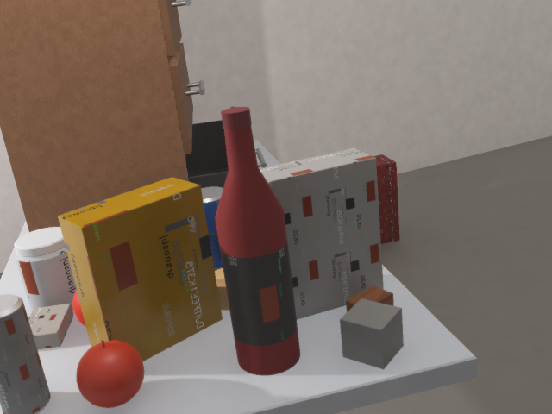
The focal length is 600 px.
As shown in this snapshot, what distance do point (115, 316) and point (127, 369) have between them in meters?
0.082

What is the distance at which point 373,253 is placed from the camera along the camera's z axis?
2.642ft

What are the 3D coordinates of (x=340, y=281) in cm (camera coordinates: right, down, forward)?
(8.5, 9.9, 80.1)

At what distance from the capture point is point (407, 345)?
0.716 m

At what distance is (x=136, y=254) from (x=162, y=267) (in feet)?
0.140

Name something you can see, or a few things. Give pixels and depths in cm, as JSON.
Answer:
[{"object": "bottle", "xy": [255, 257], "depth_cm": 63.7}, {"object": "jar", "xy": [45, 268], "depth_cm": 84.6}, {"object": "box", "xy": [329, 227], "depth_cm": 77.0}]

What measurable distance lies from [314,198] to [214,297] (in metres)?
0.190

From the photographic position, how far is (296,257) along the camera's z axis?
76.6 centimetres

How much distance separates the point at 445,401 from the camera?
1704 millimetres

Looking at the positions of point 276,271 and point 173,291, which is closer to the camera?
point 276,271

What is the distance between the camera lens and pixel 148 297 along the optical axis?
728 mm

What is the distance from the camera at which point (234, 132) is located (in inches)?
24.15

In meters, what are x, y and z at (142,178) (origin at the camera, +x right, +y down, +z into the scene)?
(-0.219, -0.046, 0.979)

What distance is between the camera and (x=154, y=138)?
0.959 m

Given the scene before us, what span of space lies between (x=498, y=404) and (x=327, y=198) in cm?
119.8

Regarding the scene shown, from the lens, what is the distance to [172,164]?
977mm

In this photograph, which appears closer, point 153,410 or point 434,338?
point 153,410

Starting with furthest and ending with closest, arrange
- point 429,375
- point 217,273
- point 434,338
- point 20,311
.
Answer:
point 217,273, point 434,338, point 429,375, point 20,311
